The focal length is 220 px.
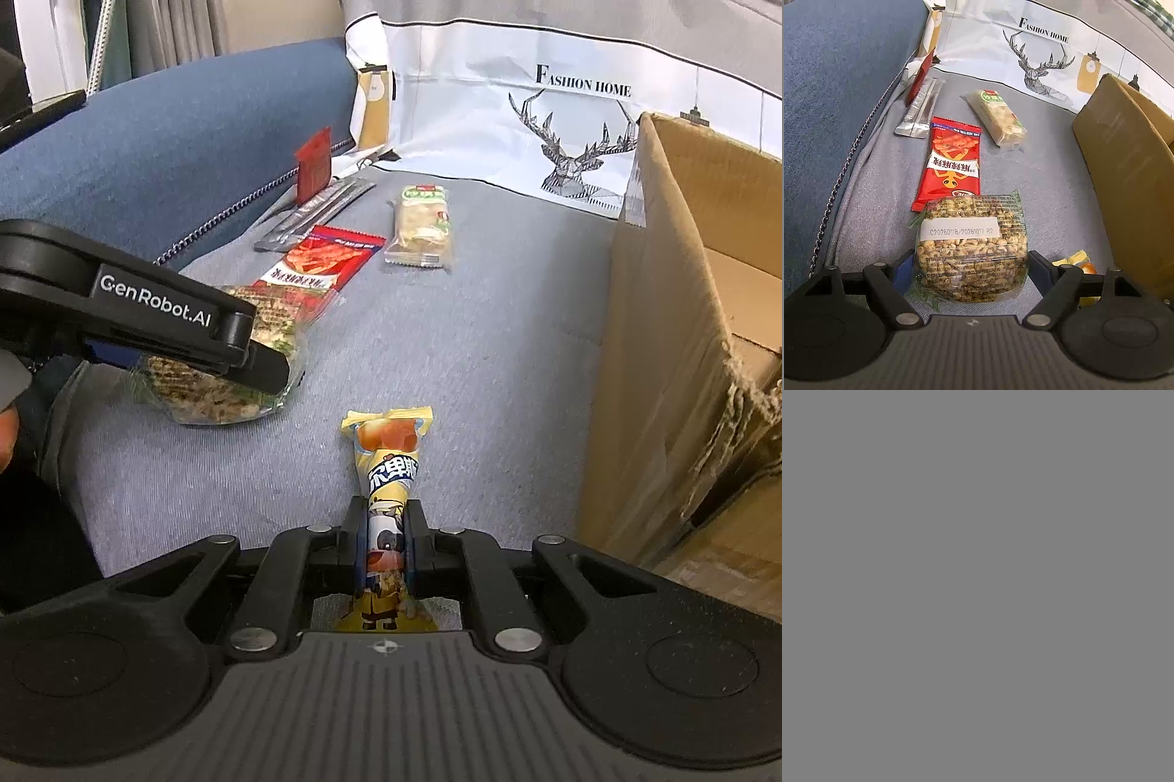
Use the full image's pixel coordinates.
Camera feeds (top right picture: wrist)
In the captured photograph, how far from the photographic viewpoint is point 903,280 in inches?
4.19

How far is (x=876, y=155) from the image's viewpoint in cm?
20.9

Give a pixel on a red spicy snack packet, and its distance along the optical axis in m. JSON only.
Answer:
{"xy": [952, 162], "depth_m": 0.231}

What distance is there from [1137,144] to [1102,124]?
0.09m

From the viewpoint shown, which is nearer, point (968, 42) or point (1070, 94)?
point (968, 42)

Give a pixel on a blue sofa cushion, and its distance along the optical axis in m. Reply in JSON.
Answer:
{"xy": [801, 120], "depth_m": 0.085}

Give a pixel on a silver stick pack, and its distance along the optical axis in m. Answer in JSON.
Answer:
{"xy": [921, 110], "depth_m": 0.273}

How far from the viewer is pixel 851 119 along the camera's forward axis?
0.510 feet

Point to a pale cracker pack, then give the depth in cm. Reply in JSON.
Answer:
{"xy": [997, 117], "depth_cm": 27.3}

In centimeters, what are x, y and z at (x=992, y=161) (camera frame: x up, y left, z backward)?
(3.9, -1.6, -26.0)

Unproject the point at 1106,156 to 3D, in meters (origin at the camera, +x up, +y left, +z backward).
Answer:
(0.055, -0.181, -0.277)

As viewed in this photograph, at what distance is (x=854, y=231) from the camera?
0.15 meters

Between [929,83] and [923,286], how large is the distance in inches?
11.89

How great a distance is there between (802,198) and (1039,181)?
24.1 cm

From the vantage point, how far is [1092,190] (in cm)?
29.0

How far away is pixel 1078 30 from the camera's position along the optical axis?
0.41m

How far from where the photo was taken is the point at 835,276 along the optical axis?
78 mm

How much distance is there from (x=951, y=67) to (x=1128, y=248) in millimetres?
433

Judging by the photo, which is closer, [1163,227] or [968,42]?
[1163,227]

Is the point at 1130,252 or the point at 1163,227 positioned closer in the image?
the point at 1163,227

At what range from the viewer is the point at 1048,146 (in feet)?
1.04
